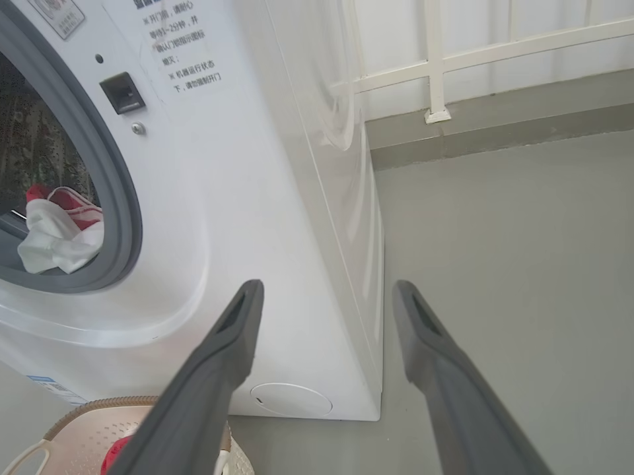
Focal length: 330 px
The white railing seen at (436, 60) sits 81.4 cm from the camera.
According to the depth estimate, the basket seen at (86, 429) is 42.3 cm from the camera.
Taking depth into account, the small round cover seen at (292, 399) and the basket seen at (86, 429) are 29.2 cm apart.
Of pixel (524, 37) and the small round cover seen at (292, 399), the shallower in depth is the small round cover seen at (292, 399).
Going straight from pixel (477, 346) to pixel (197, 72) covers 50.0 cm.
